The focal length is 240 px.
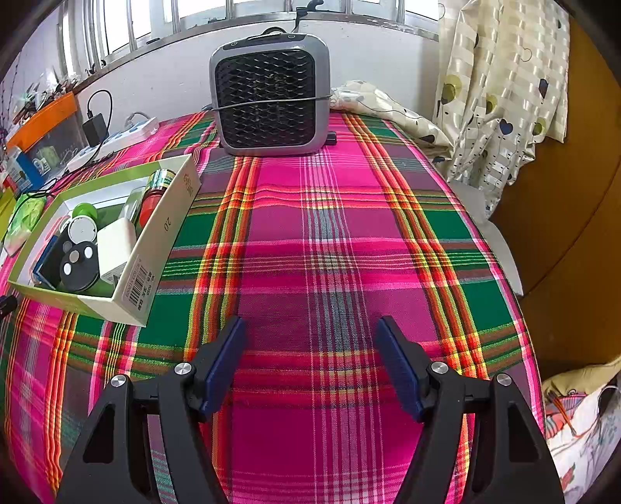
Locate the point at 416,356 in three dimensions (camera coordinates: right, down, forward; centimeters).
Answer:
(4.2, 3.7, 8.1)

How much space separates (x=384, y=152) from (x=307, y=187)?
0.121 meters

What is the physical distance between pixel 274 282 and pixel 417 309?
0.086m

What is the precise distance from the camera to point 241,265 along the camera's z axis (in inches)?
5.81

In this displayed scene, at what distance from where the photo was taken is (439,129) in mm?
366

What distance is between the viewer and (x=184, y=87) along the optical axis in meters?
0.427

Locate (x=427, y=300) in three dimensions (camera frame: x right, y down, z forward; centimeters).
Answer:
(7.2, 2.4, 13.0)

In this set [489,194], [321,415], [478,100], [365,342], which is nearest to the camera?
[321,415]

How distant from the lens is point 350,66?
0.436 metres

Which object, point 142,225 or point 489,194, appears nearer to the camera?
point 142,225

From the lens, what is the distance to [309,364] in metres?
0.110

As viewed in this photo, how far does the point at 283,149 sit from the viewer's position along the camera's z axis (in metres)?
0.220

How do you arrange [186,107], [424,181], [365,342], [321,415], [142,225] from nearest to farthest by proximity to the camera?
[321,415] < [365,342] < [142,225] < [424,181] < [186,107]

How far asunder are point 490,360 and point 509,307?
0.153 feet

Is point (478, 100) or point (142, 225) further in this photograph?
point (478, 100)

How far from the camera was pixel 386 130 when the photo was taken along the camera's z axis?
301 mm

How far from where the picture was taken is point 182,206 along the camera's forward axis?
0.559 feet

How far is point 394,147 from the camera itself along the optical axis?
258mm

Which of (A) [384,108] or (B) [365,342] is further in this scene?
(A) [384,108]

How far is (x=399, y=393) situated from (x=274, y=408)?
0.057 m

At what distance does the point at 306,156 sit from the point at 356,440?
0.806 ft

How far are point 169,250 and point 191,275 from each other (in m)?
0.032

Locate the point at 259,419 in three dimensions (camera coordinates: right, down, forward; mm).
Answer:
(-23, 75, 93)
